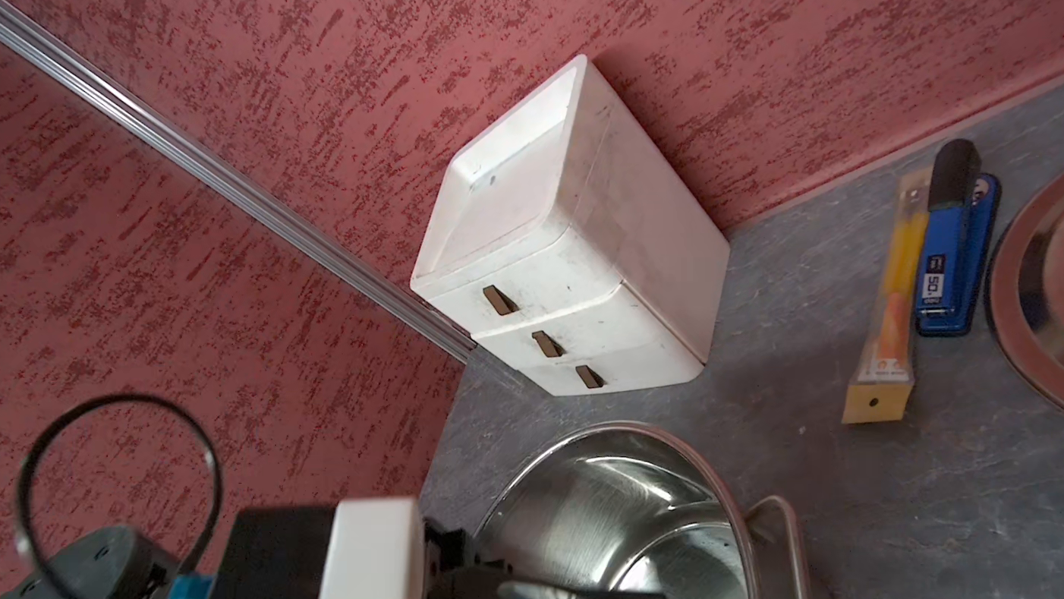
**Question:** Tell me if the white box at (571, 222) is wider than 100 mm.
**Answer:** Yes.

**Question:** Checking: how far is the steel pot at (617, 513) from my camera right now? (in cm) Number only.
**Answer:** 46.5

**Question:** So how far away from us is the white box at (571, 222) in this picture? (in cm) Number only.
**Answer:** 45.0

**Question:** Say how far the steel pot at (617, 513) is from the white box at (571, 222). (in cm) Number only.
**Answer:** 24.7

